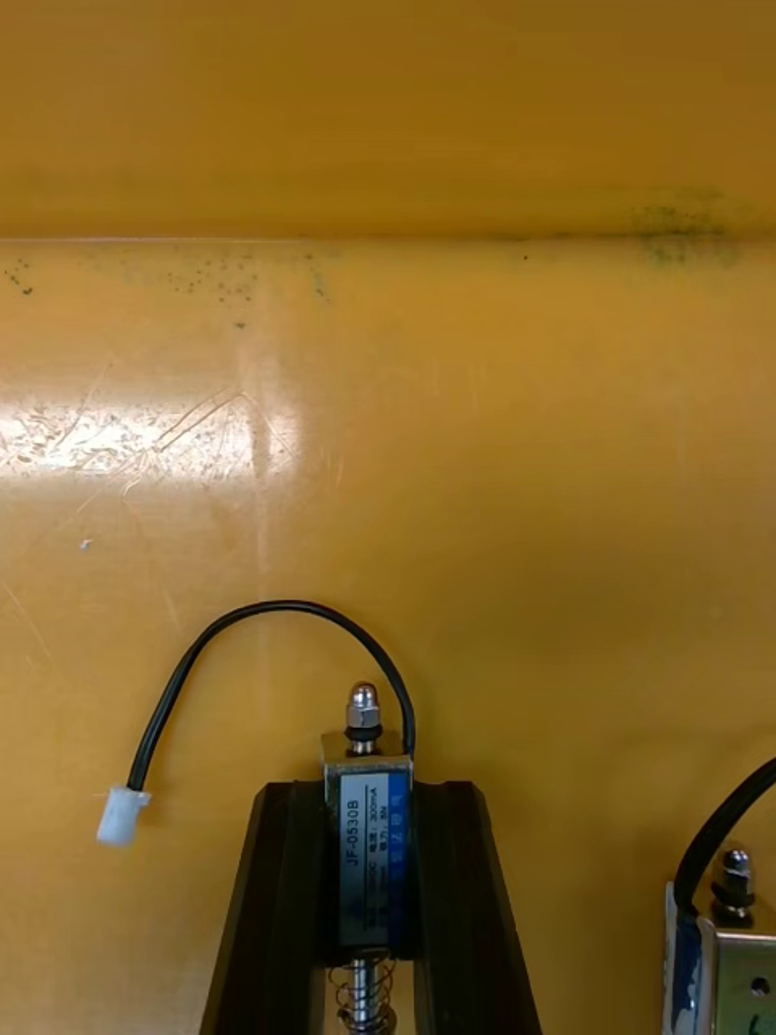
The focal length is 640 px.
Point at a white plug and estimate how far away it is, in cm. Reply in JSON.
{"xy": [122, 812], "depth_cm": 10.7}
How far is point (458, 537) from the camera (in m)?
0.112
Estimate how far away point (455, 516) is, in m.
0.112
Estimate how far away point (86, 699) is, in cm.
10.9
